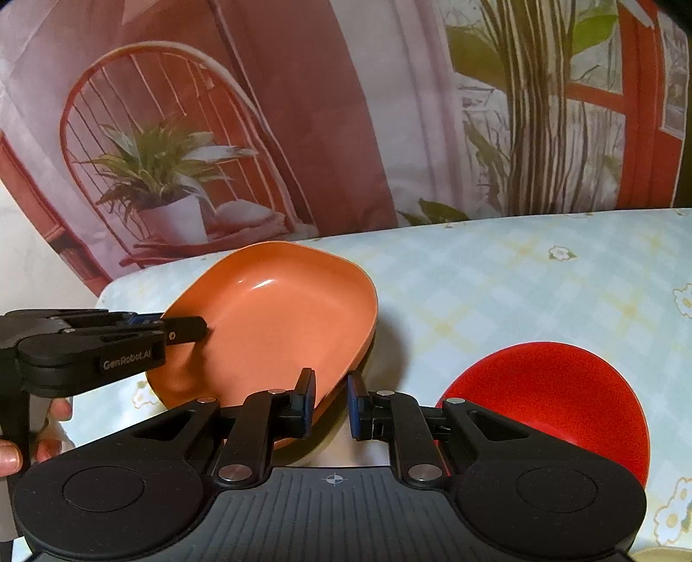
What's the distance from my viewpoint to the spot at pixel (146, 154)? Approximately 36.7 centimetres.
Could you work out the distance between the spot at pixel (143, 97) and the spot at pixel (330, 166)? Approximately 26.3 centimetres.
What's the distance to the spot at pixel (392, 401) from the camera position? Approximately 9.3 centimetres.
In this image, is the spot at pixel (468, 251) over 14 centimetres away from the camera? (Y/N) Y.
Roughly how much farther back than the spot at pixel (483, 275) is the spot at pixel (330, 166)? Approximately 11.1 centimetres.
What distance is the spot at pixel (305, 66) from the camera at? Approximately 25.7 centimetres.
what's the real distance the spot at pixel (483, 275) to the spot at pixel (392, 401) Approximately 19.1 centimetres.
